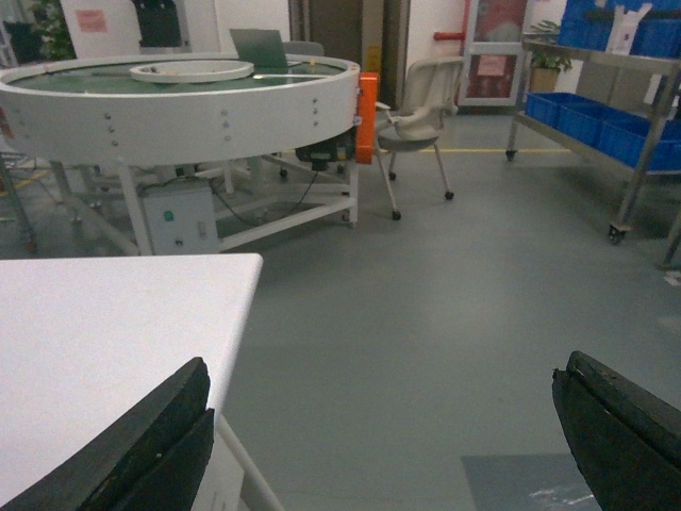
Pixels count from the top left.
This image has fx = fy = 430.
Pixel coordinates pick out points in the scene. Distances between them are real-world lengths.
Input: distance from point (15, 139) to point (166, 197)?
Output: approx 61.4 centimetres
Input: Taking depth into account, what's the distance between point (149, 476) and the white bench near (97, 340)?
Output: Roughly 50.0 centimetres in a straight line.
